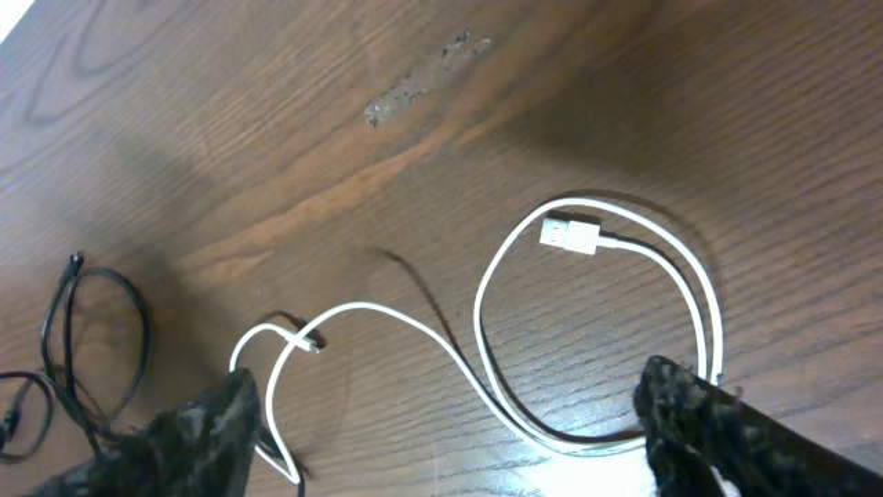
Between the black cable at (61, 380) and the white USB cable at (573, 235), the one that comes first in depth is the white USB cable.
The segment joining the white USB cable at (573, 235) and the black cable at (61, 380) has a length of 455 mm.
